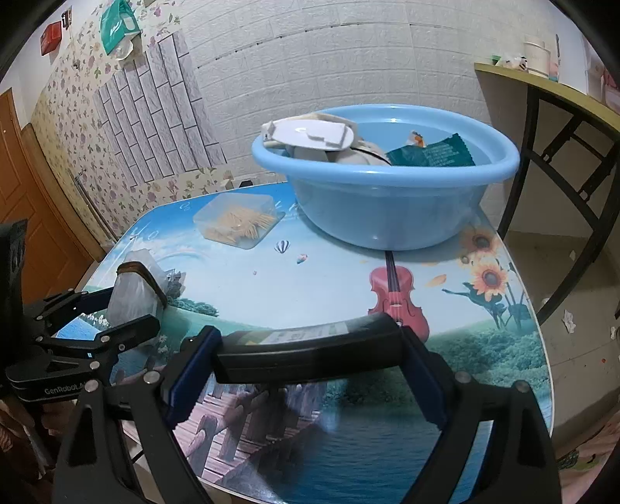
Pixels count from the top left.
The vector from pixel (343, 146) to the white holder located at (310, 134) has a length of 22 millimetres.
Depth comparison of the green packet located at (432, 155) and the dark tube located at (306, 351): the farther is the green packet.
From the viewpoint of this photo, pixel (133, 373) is 151 millimetres away.
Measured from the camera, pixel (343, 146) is 125 millimetres away.
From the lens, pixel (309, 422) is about 115 millimetres away.
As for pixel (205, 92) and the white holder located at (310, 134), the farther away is pixel (205, 92).
